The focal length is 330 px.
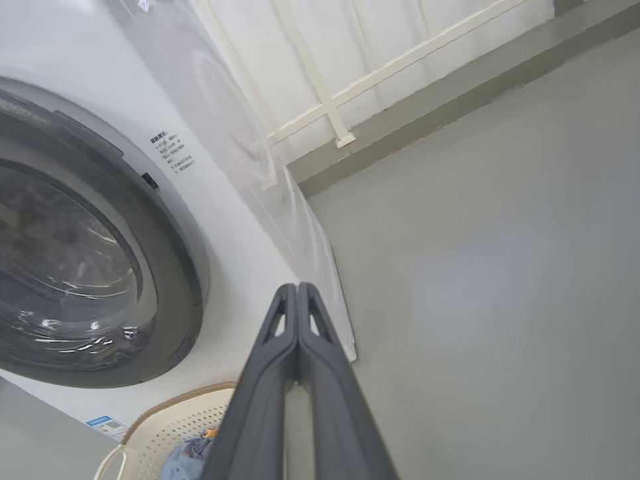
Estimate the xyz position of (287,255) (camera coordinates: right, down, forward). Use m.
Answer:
(-0.046, 0.022, 0.453)

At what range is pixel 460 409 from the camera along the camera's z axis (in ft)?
1.57

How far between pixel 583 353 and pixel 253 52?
1.12 metres

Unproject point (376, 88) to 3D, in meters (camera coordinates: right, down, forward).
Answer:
(0.207, -0.569, 1.259)

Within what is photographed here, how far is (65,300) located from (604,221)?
2.988 feet

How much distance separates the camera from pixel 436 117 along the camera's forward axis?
114.4 centimetres

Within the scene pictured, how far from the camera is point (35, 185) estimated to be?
1.222 feet

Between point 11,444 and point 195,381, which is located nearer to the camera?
point 195,381

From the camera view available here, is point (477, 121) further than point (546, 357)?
Yes

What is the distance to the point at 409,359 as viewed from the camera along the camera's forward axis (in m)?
0.57

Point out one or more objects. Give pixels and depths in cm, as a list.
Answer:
- white railing (327,100): 112.4 cm

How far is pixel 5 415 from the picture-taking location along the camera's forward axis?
1.09 m

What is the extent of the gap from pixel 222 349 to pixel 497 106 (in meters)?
1.08

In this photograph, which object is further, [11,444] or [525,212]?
[11,444]

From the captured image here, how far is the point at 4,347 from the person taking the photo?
450 millimetres

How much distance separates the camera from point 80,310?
0.49 meters

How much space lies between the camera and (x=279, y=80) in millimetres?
1114

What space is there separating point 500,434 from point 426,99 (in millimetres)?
1086
